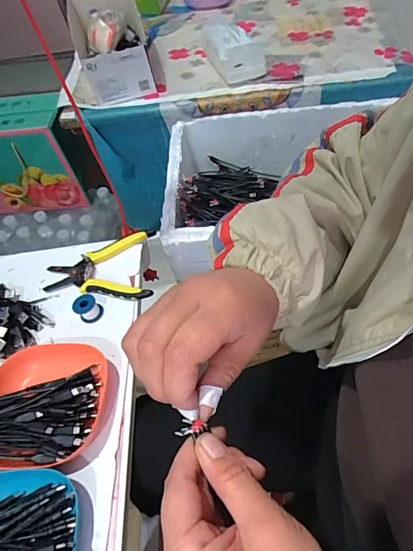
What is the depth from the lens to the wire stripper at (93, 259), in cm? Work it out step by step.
Edges: (43, 290), (146, 234)
Physical span parallel to the image plane ≈ 16.8 cm
Span in pixels = √((146 − 43)² + (290 − 234)²) = 117 px
Focal length ≈ 390 px
Depth = focal length × physical span / span in pixels = 390 × 16.8 / 117 = 56.0 cm
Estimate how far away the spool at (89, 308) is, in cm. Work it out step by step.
Edges: (77, 297), (99, 319)
Physical span parallel to the image plane ≈ 4.1 cm
Span in pixels = √((99 − 77)² + (319 − 297)²) = 31 px
Depth = focal length × physical span / span in pixels = 390 × 4.1 / 31 = 51.6 cm
